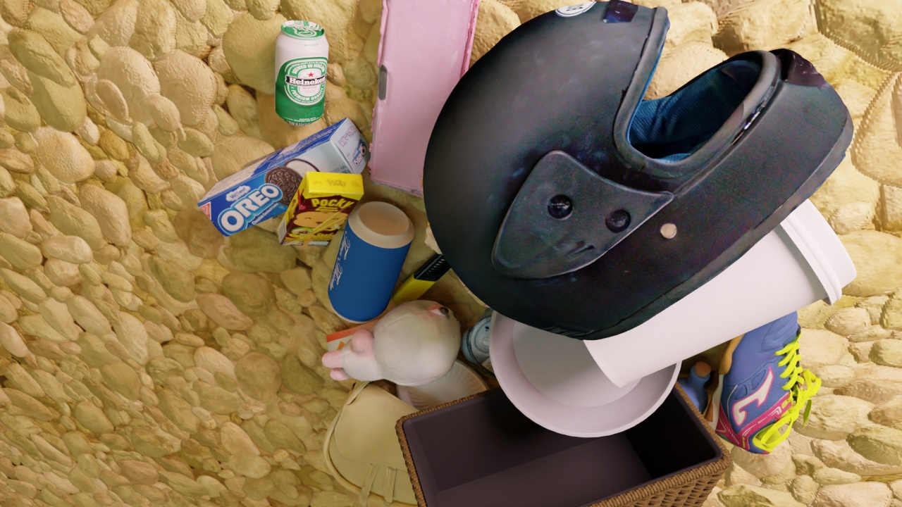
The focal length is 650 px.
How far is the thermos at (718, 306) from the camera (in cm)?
59.9
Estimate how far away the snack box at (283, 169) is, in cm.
76.3
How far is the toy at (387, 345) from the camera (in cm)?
82.0
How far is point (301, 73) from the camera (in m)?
0.651
